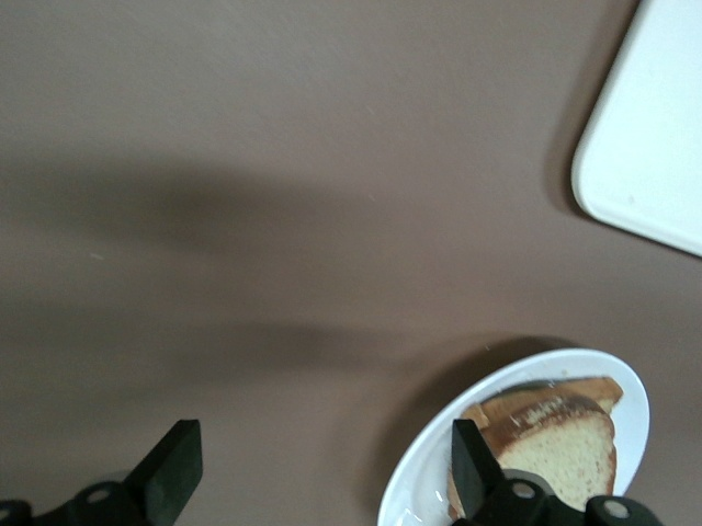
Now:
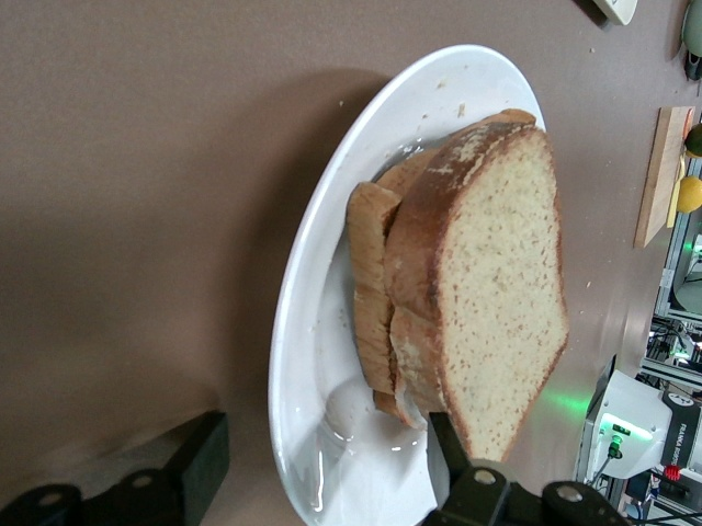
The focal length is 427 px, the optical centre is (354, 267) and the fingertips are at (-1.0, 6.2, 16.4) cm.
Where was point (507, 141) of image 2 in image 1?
[564, 419]
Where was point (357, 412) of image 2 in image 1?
[433, 510]
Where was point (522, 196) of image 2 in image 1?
[574, 448]
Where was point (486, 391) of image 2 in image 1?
out of view
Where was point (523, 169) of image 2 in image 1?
[578, 434]
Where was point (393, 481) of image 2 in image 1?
out of view
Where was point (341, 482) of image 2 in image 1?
out of view
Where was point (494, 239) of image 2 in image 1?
[538, 466]
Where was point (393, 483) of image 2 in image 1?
out of view
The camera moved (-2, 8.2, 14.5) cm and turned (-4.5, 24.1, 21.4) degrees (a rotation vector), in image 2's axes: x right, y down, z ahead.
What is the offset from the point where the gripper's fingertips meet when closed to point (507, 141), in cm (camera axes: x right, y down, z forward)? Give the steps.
Match in image 1: (564, 419)
Lens distortion: small
With the camera's turn undone = (564, 419) rotated by (4.5, -24.1, -21.4) degrees = (400, 323)
Shift in y = 323 - 141 = 182 px
Pixels from centre = 323 - 267 = 56 px
Depth = (focal length * move down - pixels from centre * move ahead) / shift = (427 * 8.2 - 56 * 14.5) / 182 = (3501.4 - 812) / 182 = 2689.4 / 182 = 14.8 cm
Right of the camera = (x - centre x) * depth / focal length = (507 - 354) * 14.8 / 427 = 5.3 cm
Down from the camera = (y - centre y) * depth / focal length = (141 - 267) * 14.8 / 427 = -4.4 cm
Offset = (right, down, depth) - fingertips = (5.3, -4.4, 14.8) - (-1.0, 6.2, 16.4) = (6.3, -10.6, -1.6) cm
Between the fingers? no
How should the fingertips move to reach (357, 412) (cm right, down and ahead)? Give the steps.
Match in image 1: (433, 510)
Lens distortion: small
With the camera's turn undone = (433, 510) rotated by (4.5, -24.1, -21.4) degrees = (328, 452)
Shift in y = 452 - 412 = 40 px
Pixels from centre = 452 - 267 = 185 px
Depth = (focal length * move down - pixels from centre * move ahead) / shift = (427 * 8.2 - 185 * 14.5) / 40 = (3501.4 - 2682.5) / 40 = 818.9 / 40 = 20.5 cm
Right of the camera = (x - centre x) * depth / focal length = (357 - 354) * 20.5 / 427 = 0.1 cm
Down from the camera = (y - centre y) * depth / focal length = (412 - 267) * 20.5 / 427 = 7.0 cm
Offset = (right, down, depth) - fingertips = (0.1, 7.0, 20.5) - (-1.0, 6.2, 16.4) = (1.1, 0.8, 4.1) cm
Between the fingers? no
